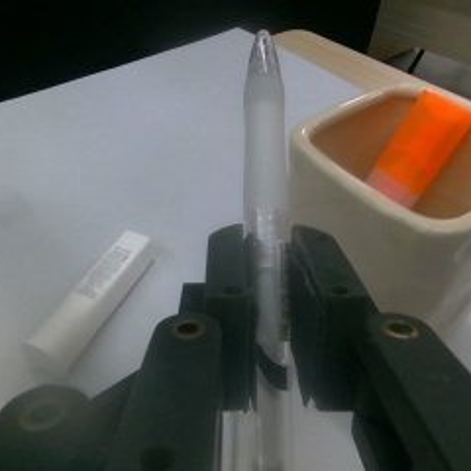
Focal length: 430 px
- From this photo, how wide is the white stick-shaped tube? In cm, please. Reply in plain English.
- The white stick-shaped tube measures 2.3cm across.
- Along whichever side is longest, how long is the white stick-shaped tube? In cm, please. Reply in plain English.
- Measured end to end, the white stick-shaped tube is approximately 8.9cm.
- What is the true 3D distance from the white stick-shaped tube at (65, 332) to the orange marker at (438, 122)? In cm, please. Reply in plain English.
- Between the white stick-shaped tube at (65, 332) and the orange marker at (438, 122), the distance is 19.5cm.
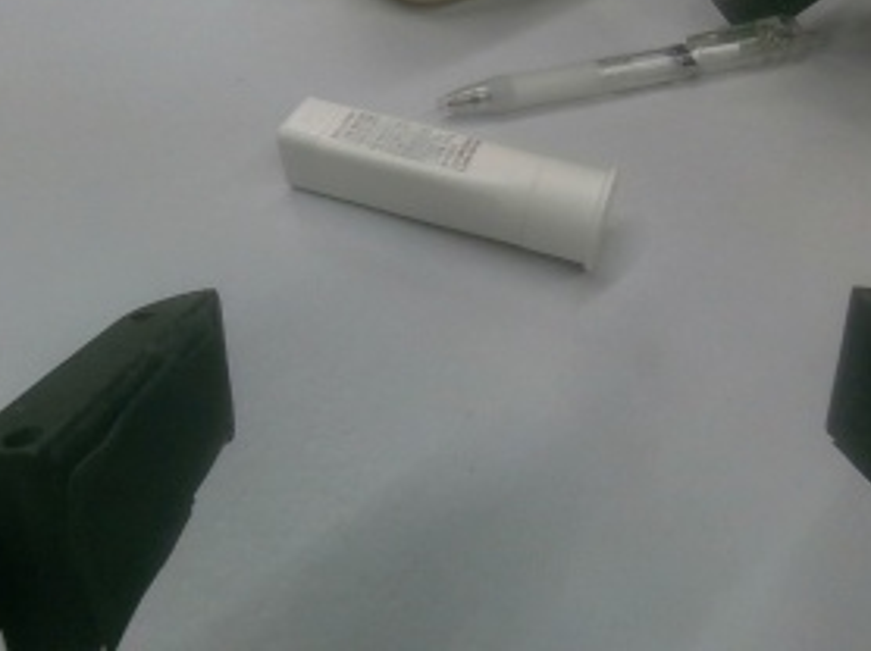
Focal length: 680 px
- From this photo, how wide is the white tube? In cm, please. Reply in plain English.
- The white tube measures 2.4cm across.
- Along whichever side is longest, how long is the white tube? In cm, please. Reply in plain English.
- Measured end to end, the white tube is approximately 8.7cm.
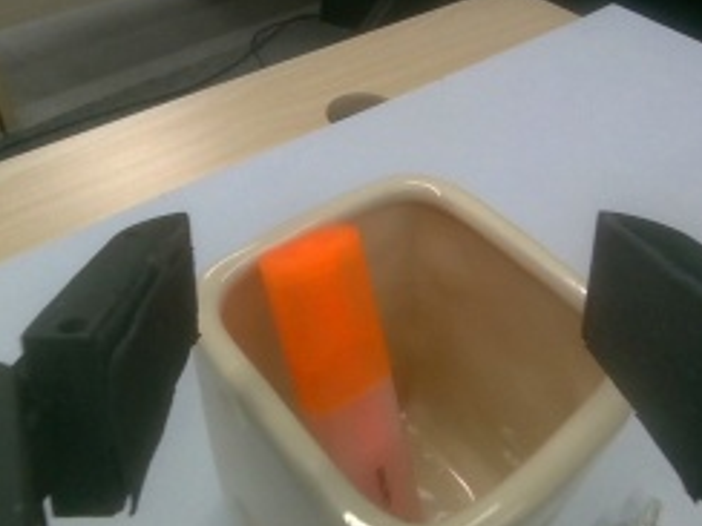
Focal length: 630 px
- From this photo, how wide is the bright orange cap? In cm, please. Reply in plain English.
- The bright orange cap measures 2.4cm across.
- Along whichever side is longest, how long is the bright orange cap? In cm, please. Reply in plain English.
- Measured end to end, the bright orange cap is approximately 4.2cm.
